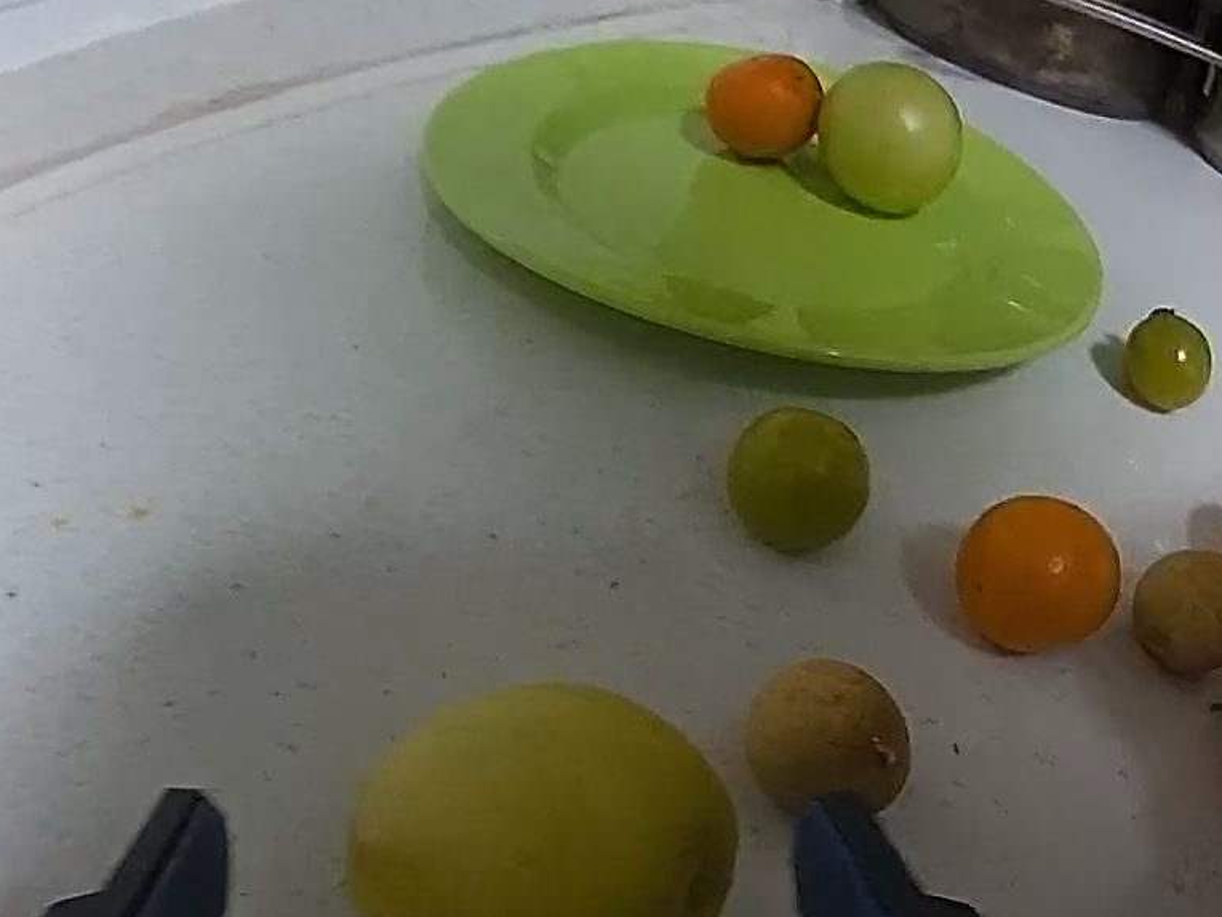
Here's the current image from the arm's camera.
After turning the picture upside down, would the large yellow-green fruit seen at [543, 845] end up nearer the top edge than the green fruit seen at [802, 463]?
yes
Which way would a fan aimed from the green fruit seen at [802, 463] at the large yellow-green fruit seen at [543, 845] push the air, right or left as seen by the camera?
left
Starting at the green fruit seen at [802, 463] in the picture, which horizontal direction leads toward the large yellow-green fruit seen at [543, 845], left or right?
left
